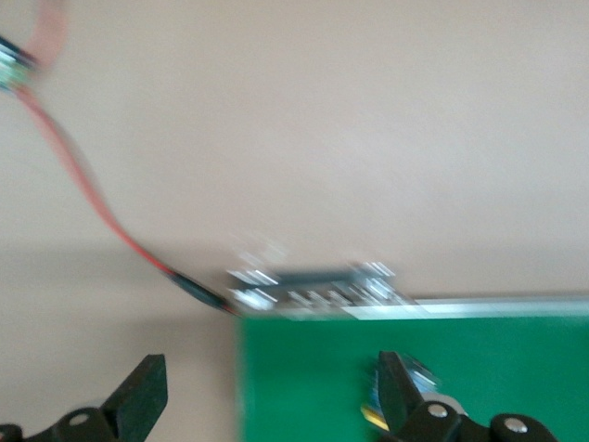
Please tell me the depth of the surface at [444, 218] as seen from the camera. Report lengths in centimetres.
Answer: 33.3 cm
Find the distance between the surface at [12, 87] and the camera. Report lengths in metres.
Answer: 0.290 m
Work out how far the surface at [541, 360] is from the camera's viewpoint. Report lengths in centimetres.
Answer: 26.9 cm
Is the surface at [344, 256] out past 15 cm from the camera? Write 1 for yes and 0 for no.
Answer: 1
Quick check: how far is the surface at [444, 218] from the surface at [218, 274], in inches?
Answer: 8.4 in
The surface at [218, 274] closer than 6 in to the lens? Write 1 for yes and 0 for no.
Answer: 0
